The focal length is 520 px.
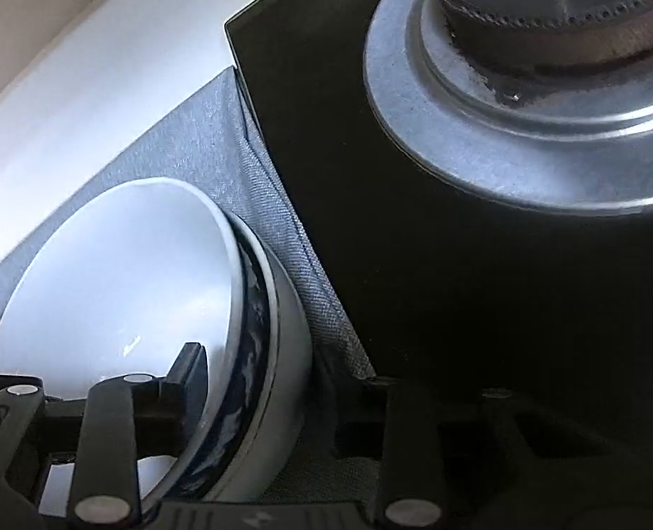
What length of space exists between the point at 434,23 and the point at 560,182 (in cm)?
10.6

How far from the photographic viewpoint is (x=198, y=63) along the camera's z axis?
33.6 centimetres

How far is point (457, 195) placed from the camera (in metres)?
0.187

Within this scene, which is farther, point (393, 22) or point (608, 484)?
point (393, 22)

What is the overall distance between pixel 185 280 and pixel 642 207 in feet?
0.509

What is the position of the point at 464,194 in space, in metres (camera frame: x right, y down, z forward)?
(0.050, -0.025, 0.186)

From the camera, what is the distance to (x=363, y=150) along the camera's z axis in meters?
0.220

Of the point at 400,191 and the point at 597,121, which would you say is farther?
the point at 400,191

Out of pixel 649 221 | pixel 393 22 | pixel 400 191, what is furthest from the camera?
pixel 393 22

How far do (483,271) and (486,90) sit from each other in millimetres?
74

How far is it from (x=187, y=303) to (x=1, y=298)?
0.219 metres

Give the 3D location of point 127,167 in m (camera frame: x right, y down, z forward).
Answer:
(-0.120, -0.059, 0.305)

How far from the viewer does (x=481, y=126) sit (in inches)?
7.55

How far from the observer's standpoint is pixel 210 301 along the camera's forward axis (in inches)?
7.00

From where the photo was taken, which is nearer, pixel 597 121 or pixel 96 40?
pixel 597 121

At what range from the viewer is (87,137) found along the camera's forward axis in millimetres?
373

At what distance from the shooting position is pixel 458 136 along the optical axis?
196 millimetres

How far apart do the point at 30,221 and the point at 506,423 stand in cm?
38.3

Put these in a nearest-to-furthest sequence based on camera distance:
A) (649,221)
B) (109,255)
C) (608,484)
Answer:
(608,484)
(649,221)
(109,255)

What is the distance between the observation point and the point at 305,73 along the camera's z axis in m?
0.265

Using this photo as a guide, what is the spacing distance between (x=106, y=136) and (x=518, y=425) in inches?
13.97

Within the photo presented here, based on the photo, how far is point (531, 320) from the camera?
0.505ft

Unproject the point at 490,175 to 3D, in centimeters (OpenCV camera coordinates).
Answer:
(5.9, -3.1, 18.2)
